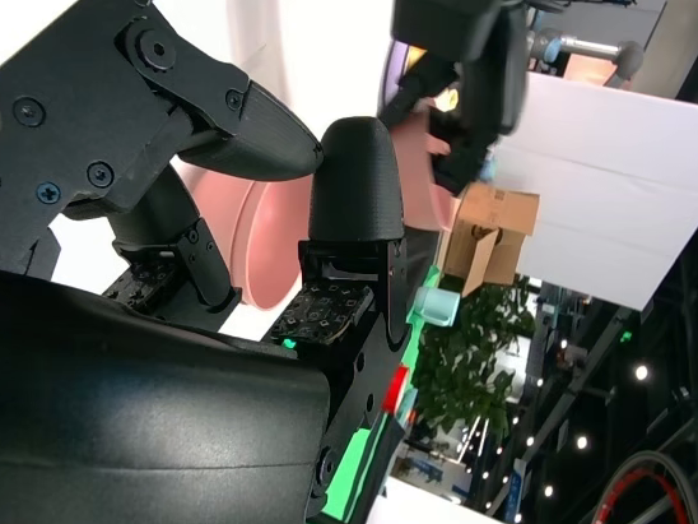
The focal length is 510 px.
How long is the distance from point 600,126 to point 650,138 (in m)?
0.18

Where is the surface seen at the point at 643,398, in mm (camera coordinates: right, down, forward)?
(2770, 1282, 4729)

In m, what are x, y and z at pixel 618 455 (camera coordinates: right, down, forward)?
(2.576, 1.853, 4.811)

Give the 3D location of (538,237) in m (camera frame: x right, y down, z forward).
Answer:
(0.854, -0.109, 2.279)

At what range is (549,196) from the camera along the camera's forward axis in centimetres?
212.5

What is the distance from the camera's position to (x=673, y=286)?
443.3 cm

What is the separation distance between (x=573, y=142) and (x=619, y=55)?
0.55 m

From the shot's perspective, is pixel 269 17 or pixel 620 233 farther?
pixel 620 233

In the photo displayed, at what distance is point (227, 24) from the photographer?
1.131 ft

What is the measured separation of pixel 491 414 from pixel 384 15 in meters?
3.66

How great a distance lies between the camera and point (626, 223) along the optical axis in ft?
6.88

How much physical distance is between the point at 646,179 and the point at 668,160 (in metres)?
0.10

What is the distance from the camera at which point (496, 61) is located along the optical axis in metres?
0.35

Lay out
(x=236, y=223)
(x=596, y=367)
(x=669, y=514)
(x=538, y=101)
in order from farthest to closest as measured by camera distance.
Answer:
(x=596, y=367) → (x=669, y=514) → (x=538, y=101) → (x=236, y=223)

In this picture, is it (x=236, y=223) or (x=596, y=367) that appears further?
(x=596, y=367)

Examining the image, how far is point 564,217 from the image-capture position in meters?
2.17

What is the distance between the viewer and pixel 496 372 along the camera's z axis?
4.04 m

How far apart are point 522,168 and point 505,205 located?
191 mm

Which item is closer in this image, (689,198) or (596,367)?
(689,198)

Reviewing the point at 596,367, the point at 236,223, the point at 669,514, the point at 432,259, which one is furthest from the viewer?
the point at 596,367

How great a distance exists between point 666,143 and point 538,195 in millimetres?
477

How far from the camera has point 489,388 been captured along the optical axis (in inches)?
153.37

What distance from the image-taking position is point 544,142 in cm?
197.9
